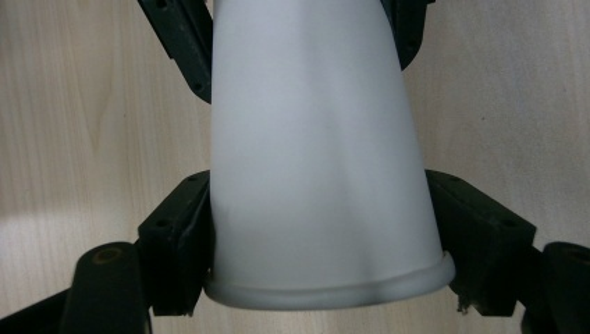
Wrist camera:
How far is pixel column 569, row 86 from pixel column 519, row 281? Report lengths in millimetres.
Around 107 millimetres
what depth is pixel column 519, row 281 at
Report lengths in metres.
Around 0.066 metres
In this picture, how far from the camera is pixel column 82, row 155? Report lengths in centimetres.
Around 17.9 centimetres
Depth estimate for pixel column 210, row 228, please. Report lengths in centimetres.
Around 7.8 centimetres
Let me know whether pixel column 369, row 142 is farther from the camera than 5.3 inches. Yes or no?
No
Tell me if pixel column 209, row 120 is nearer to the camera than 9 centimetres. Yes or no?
No
